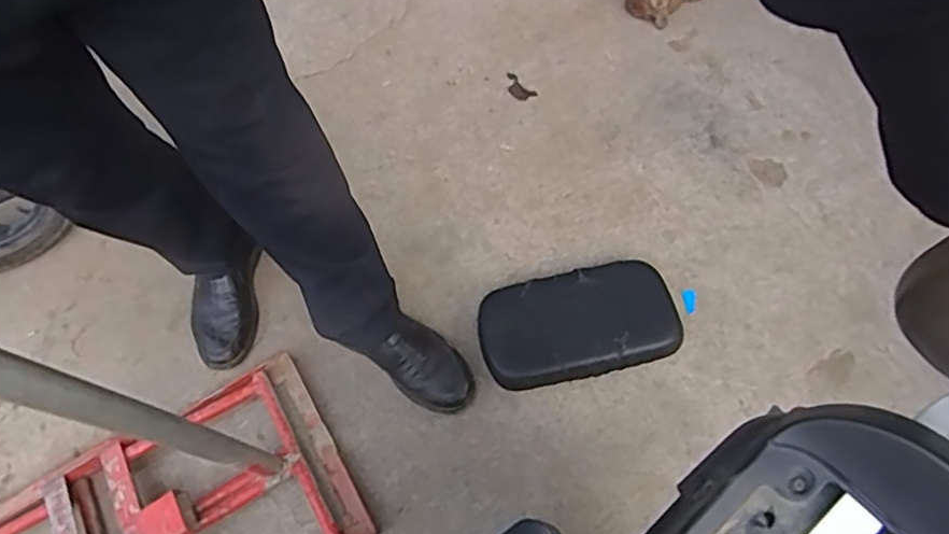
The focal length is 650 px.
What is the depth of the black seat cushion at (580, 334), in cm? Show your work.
Edge pixels: (480, 347), (673, 302)
Actual size ≈ 30.8 cm
Size in the image = √((673 − 480)² + (347 − 302)²) = 198 px
Depth = focal length × actual size / size in the image = 650 × 30.8 / 198 = 101.1 cm
